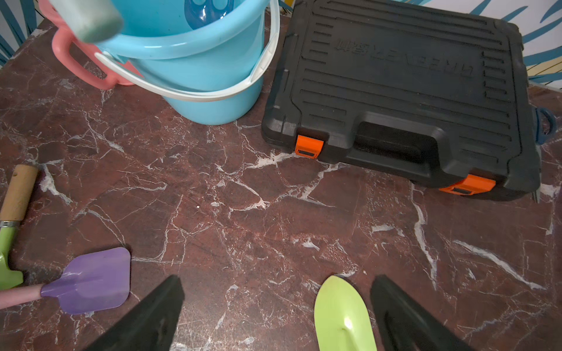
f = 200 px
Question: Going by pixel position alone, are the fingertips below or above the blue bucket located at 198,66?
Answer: below

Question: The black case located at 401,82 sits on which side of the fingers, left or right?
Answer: right

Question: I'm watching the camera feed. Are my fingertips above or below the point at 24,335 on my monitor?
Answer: above

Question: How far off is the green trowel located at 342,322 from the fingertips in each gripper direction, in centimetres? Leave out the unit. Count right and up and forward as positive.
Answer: 8.8, -19.8, 9.1

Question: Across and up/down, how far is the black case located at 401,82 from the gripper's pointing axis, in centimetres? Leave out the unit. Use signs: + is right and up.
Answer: 17.7, 7.0

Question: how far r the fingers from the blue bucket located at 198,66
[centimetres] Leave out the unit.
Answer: 20.3

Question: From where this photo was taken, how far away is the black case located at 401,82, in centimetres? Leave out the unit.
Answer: 28.2

